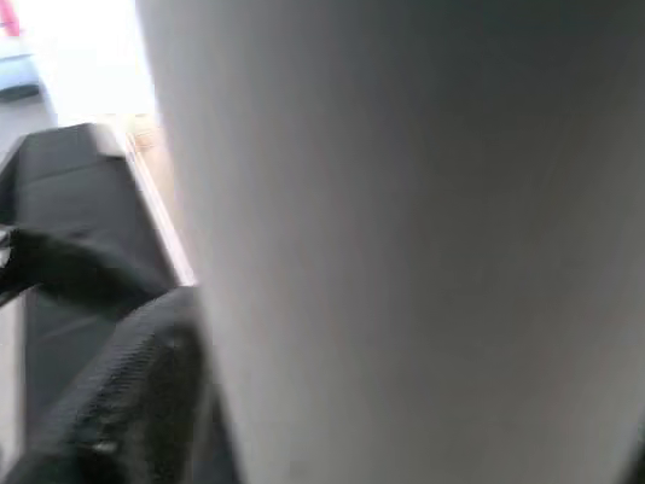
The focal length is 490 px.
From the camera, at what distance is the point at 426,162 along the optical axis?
42mm

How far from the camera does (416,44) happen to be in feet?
0.126

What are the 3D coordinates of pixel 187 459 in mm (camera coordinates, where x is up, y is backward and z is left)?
(-32, -72, 20)

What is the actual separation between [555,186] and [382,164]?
0.59 inches

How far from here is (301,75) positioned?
4.0 centimetres

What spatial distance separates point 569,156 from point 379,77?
0.017 metres

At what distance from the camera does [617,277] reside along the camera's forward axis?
4.7 centimetres

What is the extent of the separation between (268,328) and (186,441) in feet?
0.102

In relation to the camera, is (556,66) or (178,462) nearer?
(556,66)

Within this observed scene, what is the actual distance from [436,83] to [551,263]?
20 mm

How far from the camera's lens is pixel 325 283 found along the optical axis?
49 millimetres

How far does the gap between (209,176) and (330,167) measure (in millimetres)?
12

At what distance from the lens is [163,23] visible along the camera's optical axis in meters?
0.041

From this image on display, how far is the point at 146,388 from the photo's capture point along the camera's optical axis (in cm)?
6.6

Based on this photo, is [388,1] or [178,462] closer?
[388,1]

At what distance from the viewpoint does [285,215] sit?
0.153ft

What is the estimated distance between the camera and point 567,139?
0.041 metres

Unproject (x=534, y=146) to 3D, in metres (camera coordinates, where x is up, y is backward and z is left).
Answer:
(0.008, -0.041, -0.018)

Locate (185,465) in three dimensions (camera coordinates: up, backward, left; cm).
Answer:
(-3.2, -7.2, 2.0)

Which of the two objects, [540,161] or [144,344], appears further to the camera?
[144,344]
